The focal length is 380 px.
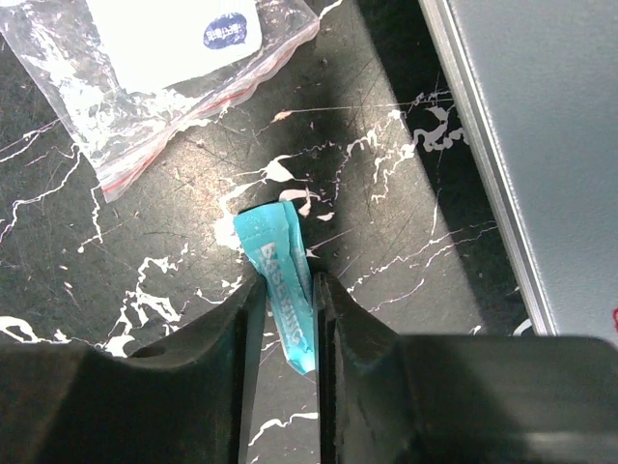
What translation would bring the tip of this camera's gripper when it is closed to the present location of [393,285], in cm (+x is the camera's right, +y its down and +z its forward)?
(4.2, 0.3, 0.3)

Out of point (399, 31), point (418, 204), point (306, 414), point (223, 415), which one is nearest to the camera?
point (223, 415)

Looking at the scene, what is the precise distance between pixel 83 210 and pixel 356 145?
10.4 cm

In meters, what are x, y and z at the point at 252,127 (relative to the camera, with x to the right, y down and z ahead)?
(-0.020, -0.037, 0.131)

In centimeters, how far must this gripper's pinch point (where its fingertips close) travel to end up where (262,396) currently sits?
6.3

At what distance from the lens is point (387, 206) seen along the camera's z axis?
14.1 cm

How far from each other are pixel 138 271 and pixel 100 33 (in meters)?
0.084

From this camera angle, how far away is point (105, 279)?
152 millimetres

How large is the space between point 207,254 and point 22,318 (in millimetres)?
86

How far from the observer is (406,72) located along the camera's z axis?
125 mm

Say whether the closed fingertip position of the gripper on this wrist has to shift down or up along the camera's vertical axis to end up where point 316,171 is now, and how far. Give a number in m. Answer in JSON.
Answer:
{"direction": "up", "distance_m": 0.040}

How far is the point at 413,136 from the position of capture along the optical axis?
0.132 m

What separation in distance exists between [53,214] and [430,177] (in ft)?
0.463

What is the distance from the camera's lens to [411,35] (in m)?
0.121

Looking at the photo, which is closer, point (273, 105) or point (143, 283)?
point (273, 105)

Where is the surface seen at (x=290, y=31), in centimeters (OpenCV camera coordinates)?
(-0.6, -6.4, 11.9)

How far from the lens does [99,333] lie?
0.161m

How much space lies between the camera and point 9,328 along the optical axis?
0.526ft

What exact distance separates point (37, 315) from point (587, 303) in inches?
7.54

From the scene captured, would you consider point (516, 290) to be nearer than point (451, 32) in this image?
No

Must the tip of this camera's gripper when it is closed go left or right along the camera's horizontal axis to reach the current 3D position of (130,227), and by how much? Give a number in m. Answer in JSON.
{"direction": "left", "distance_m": 0.060}

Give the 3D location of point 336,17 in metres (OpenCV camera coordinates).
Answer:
(0.008, -0.069, 0.119)

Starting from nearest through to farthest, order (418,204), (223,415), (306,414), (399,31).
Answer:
(223,415), (399,31), (418,204), (306,414)

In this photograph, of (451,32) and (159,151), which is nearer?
(451,32)

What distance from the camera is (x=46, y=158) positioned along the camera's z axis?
5.31 inches

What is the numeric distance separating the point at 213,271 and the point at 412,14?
0.114m

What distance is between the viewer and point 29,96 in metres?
0.128
